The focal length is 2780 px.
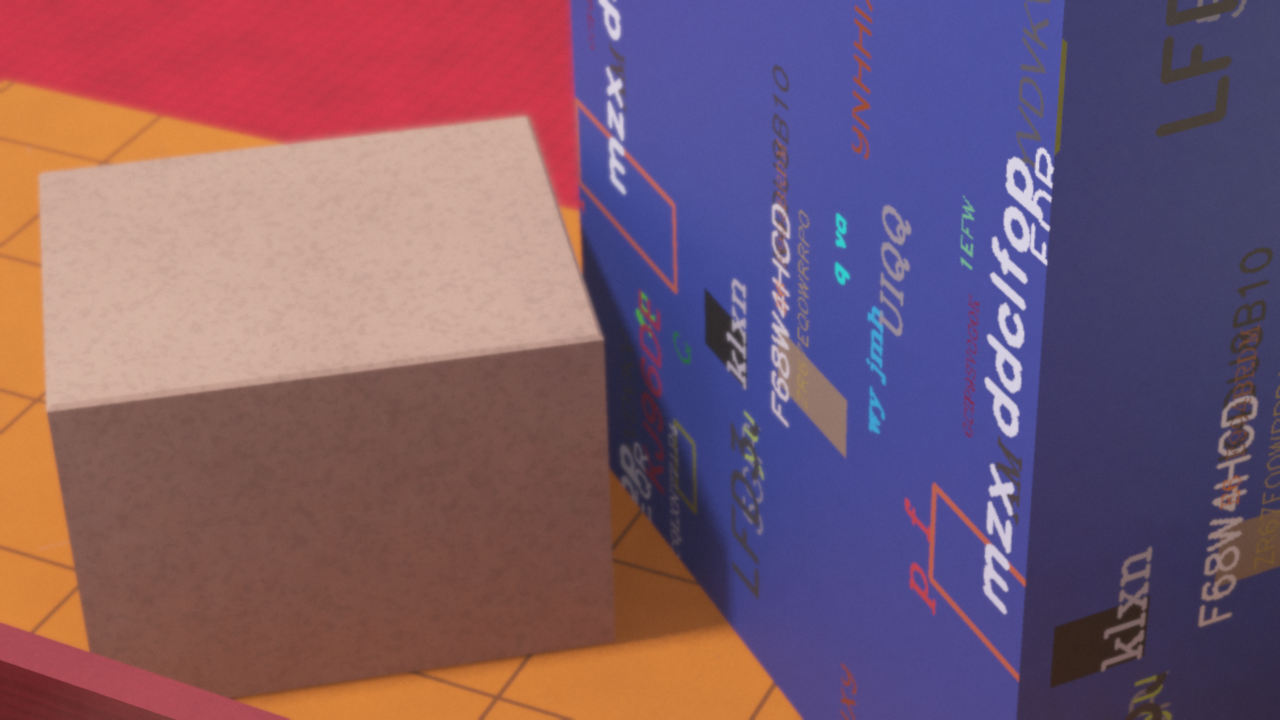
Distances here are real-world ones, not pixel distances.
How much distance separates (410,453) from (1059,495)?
5.17 inches

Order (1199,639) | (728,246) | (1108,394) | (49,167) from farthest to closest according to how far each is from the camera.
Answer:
(49,167), (728,246), (1199,639), (1108,394)

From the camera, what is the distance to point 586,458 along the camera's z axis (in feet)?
1.58

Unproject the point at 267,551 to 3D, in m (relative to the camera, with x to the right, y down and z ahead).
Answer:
(-0.064, 0.033, 0.480)

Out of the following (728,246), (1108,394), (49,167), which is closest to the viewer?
(1108,394)

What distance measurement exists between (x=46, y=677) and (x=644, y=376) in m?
0.21

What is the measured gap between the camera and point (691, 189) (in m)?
0.47

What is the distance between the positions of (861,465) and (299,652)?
11.7cm

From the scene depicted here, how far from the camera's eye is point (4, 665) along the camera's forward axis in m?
0.32

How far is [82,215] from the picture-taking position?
0.51m

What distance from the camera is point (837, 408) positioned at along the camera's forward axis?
43.9 cm

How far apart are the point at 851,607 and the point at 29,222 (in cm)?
26.2

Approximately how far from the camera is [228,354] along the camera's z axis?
0.47 meters

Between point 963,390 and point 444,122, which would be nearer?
point 963,390

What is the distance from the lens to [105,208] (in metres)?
0.51

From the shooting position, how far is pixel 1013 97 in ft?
1.18

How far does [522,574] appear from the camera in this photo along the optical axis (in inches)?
19.45

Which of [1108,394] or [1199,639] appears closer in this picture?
[1108,394]

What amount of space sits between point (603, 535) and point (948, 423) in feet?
0.35

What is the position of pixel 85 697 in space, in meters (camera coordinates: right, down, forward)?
(-0.063, 0.038, 0.315)

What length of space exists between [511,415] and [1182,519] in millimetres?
125

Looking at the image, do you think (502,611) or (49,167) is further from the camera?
(49,167)

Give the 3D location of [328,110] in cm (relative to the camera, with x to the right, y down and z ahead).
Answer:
(-25.4, -20.4, 226.8)
